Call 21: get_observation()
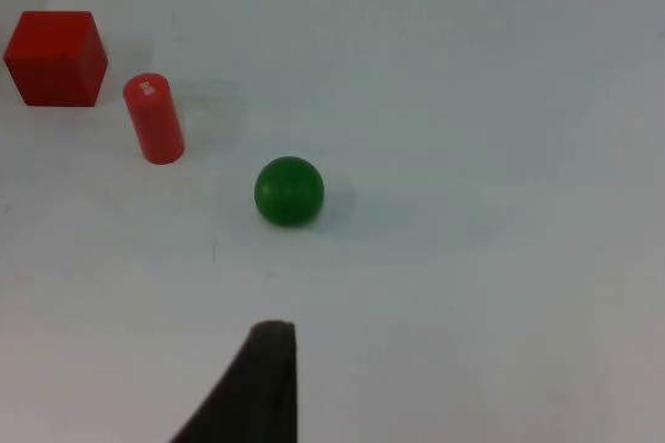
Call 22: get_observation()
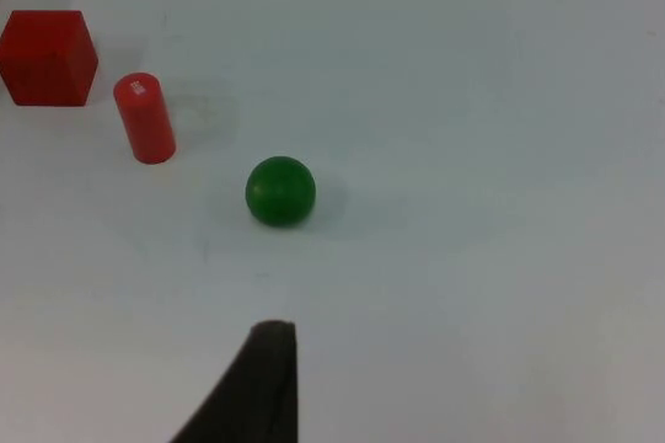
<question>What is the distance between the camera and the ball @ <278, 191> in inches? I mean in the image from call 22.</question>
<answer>18</answer>
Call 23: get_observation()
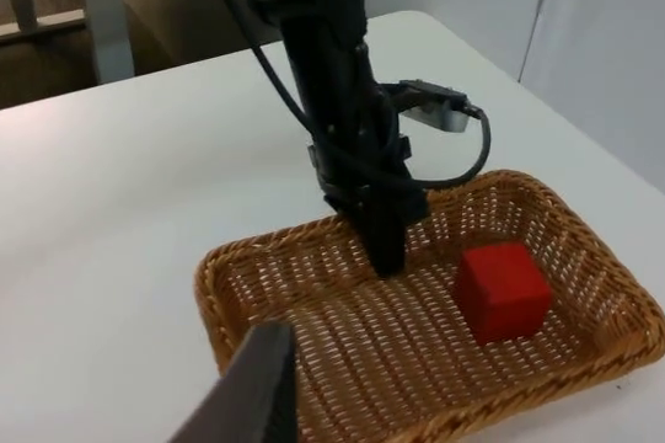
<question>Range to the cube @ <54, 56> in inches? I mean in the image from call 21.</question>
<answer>20</answer>
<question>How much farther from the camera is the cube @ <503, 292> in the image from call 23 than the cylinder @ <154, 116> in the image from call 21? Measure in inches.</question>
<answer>4</answer>
